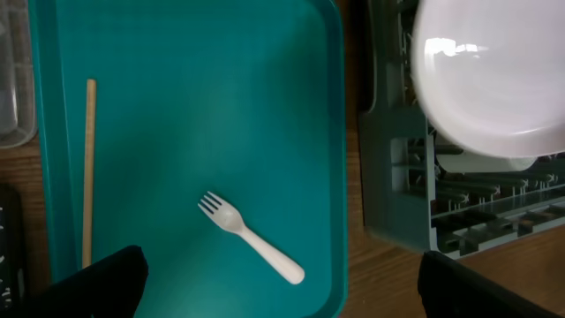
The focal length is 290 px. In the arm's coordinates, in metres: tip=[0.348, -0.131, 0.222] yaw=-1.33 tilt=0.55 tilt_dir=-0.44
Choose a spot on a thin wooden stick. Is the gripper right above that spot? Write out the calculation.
Thin wooden stick: at (91, 84)
Where the gripper would land: (206, 183)
Offset right in the picture ≈ -0.104 m
Offset up in the picture ≈ 0.097 m
Picture right, in the arm's axes = (cos(yaw), sin(yaw)) = (cos(-1.33), sin(-1.33)) = (0.238, -0.971)
Picture up, in the arm's axes = (-sin(yaw), cos(yaw)) = (0.971, 0.238)
Move = offset right * picture right + offset up * picture up = -0.104 * (0.238, -0.971) + 0.097 * (0.971, 0.238) = (0.069, 0.124) m
Target = tip + move = (0.348, -0.131) + (0.069, 0.124) = (0.417, -0.007) m
Length of the move = sqrt(0.069^2 + 0.124^2) = 0.142 m
Lined up (within 0.02 m)? 0.142 >= 0.02, so no
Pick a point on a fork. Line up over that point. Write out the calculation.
Fork: at (218, 210)
Where the gripper would land: (206, 183)
Offset right in the picture ≈ 0.012 m
Offset up in the picture ≈ -0.029 m
Picture right, in the arm's axes = (cos(yaw), sin(yaw)) = (cos(-1.33), sin(-1.33)) = (0.238, -0.971)
Picture up, in the arm's axes = (-sin(yaw), cos(yaw)) = (0.971, 0.238)
Move = offset right * picture right + offset up * picture up = 0.012 * (0.238, -0.971) + (-0.029) * (0.971, 0.238) = (-0.025, -0.019) m
Target = tip + move = (0.348, -0.131) + (-0.025, -0.019) = (0.323, -0.150) m
Length of the move = sqrt((-0.025)^2 + (-0.019)^2) = 0.031 m
Already lined up (within 0.02 m)? 0.031 >= 0.02, so no
